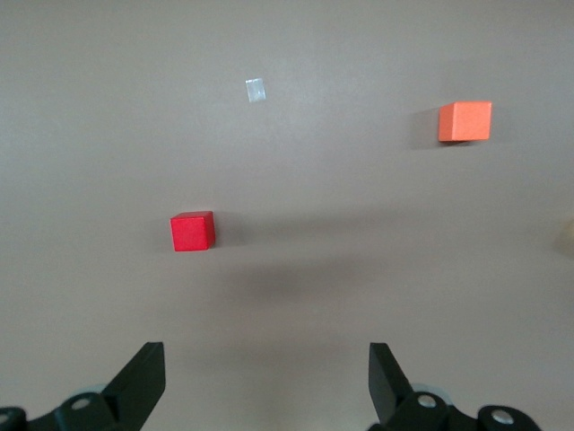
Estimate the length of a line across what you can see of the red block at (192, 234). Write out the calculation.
Physical span: about 5.4 cm
Opposite edges: (191, 212), (194, 250)
Apparent span = sqrt((194 - 191)^2 + (250 - 212)^2) = 38 px
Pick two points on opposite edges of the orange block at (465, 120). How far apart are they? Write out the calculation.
Physical span: about 4.9 cm
Opposite edges: (465, 101), (465, 140)
Apparent span = 140 - 101 = 39 px
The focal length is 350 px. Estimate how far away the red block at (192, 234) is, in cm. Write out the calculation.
Depth = focal length * physical span / apparent span = 350 * 5.4 / 38 = 49.7 cm
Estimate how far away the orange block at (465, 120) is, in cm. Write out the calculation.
Depth = focal length * physical span / apparent span = 350 * 4.9 / 39 = 44.0 cm
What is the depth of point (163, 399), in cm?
58.7
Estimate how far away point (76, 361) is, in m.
0.575
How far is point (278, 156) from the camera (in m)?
0.508
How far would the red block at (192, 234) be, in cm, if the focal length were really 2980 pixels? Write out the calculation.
Depth = focal length * physical span / apparent span = 2980 * 5.4 / 38 = 423.5 cm
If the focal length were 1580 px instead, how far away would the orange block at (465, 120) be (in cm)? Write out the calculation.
Depth = focal length * physical span / apparent span = 1580 * 4.9 / 39 = 198.5 cm
